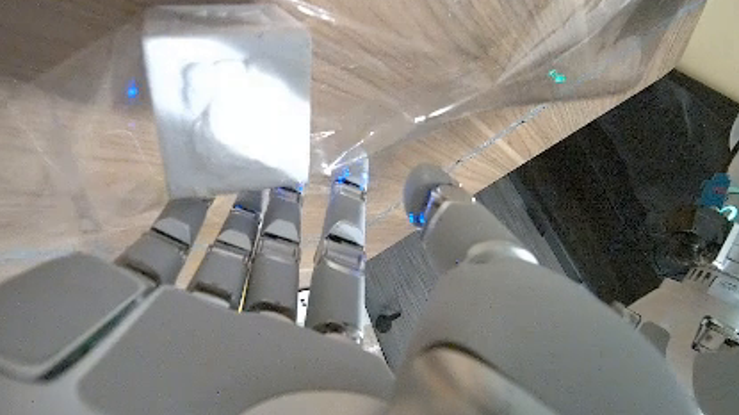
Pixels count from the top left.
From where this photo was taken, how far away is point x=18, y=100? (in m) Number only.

0.138

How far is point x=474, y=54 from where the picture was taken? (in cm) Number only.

31.6

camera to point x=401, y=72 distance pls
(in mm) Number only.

282

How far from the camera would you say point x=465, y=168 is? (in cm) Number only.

62.2

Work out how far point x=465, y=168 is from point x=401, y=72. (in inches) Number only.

14.2

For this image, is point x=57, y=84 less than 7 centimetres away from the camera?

No.

